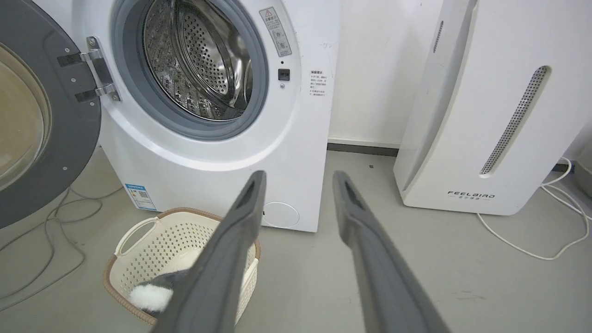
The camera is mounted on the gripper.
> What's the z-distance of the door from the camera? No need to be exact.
approx. 0.42 metres
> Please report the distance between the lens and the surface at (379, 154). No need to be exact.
approx. 1.08 metres
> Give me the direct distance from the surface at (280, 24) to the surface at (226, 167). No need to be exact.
approx. 0.35 metres
